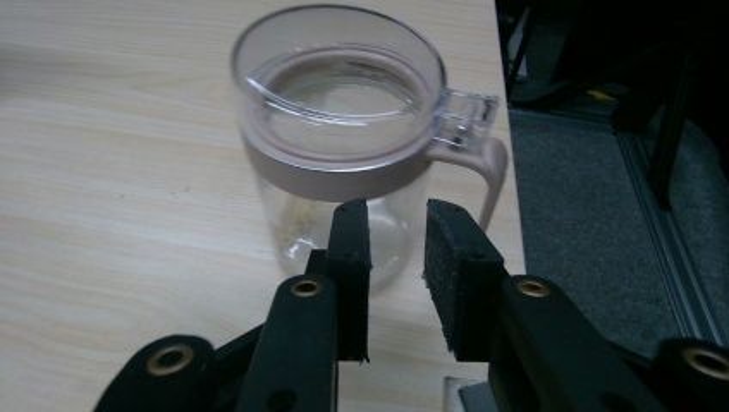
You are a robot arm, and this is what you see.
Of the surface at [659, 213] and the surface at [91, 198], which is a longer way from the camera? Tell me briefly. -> The surface at [659, 213].
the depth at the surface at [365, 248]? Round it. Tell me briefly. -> That's 3 inches.
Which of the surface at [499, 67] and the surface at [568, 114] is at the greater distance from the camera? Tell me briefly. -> It would be the surface at [568, 114].
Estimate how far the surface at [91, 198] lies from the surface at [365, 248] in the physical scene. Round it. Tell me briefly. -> Somewhere around 9 inches.
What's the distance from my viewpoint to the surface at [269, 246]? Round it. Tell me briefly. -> About 8 inches from the camera.
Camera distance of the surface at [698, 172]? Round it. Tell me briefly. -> Its depth is about 45 inches.
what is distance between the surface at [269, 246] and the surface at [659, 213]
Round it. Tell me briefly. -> 47 inches or so.
